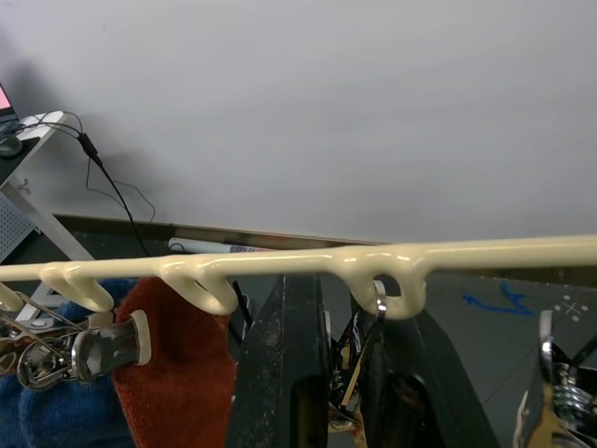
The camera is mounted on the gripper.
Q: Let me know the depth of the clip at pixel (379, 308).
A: It's about 2.8 in away.
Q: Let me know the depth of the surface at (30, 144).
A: Around 35.9 in.
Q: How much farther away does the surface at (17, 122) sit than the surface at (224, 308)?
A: About 33.6 in.
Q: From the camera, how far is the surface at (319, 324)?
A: I'd say 2.7 in.
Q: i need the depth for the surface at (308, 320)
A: The camera is 2.8 in from the surface at (308, 320).
